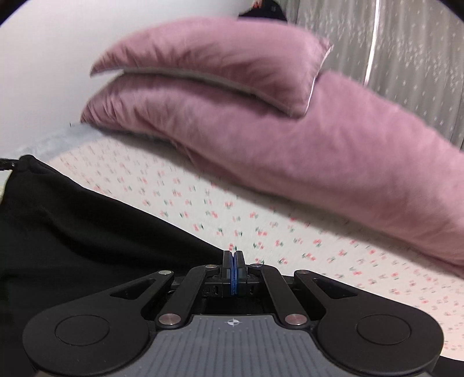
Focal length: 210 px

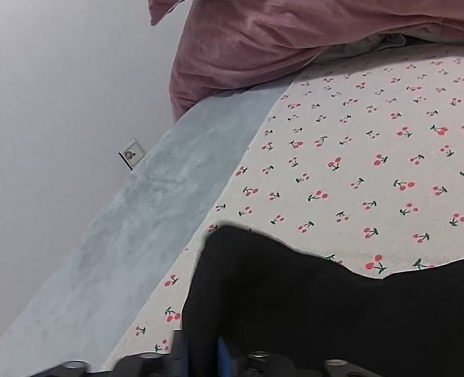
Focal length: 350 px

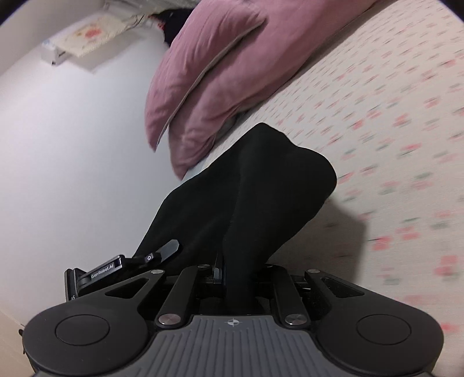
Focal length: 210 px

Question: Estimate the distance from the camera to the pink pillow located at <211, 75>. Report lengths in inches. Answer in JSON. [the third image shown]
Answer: {"estimate_in": 22.7}

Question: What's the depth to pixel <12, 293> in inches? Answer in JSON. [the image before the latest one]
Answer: {"estimate_in": 34.4}

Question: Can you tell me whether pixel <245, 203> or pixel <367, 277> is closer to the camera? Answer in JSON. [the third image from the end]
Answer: {"estimate": "pixel <367, 277>"}

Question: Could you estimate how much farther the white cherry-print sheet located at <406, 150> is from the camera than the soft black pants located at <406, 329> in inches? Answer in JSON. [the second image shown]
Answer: {"estimate_in": 6.0}

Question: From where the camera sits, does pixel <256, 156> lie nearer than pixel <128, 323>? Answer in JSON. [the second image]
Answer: {"estimate": false}

